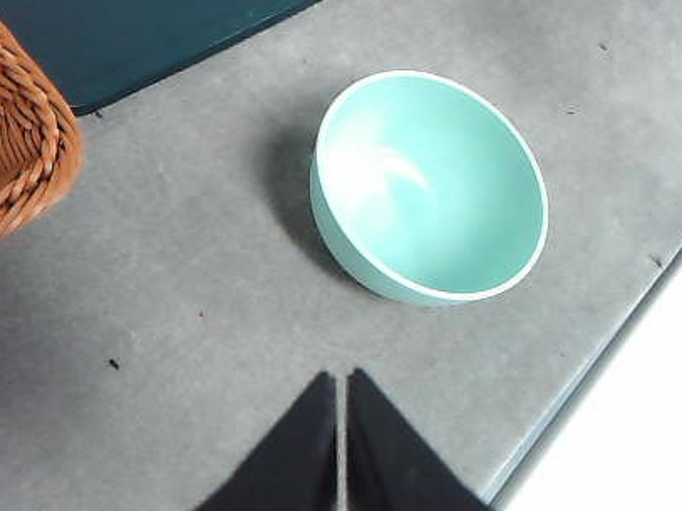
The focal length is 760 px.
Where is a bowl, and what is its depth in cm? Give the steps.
Pixel: (428, 191)
Opposite edges: (310, 187), (543, 187)
Apparent span = 543 − 310 = 233 px
True span ≈ 11.8 cm
Depth = focal length × true span / apparent span = 760 × 11.8 / 233 = 38.5 cm
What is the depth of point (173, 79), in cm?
39.3
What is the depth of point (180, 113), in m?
0.39
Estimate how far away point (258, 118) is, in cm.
40.3
